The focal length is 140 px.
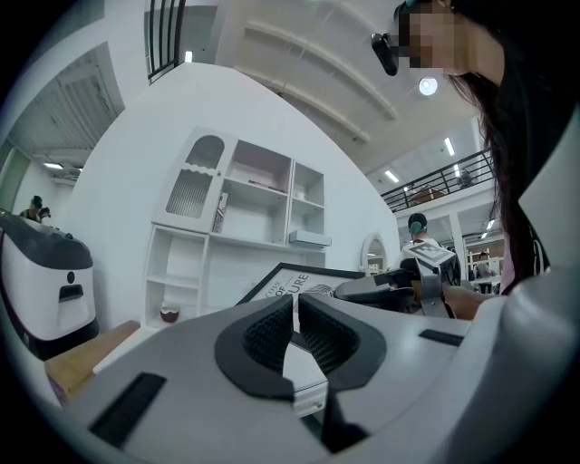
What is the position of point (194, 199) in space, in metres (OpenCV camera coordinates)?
(-0.484, -0.155, 0.591)

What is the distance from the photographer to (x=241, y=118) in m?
1.11

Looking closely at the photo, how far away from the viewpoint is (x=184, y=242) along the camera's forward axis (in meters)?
0.72

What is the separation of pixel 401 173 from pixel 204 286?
6.52 metres

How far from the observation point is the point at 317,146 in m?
1.53

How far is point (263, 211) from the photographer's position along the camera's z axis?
101.2cm

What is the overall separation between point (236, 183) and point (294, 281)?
2.286 feet

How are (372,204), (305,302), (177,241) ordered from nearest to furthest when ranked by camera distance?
1. (305,302)
2. (177,241)
3. (372,204)

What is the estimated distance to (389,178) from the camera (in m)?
4.63

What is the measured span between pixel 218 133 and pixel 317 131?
1433 millimetres

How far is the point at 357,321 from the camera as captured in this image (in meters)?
0.06

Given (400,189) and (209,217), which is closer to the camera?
(209,217)

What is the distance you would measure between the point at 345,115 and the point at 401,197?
3.44 metres

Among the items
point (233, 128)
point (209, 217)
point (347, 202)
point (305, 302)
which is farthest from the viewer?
point (347, 202)

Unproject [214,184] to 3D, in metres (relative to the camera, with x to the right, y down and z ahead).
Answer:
(-0.406, -0.245, 0.645)

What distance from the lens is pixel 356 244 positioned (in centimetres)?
144.3

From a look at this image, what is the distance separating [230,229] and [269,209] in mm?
328

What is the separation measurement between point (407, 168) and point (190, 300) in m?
6.59

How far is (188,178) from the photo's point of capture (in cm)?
58.9

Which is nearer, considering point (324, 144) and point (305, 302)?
point (305, 302)

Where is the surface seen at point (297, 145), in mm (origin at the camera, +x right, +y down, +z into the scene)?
(69, -946, 1369)

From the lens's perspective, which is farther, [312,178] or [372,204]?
[372,204]

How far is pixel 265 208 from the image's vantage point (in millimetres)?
1022
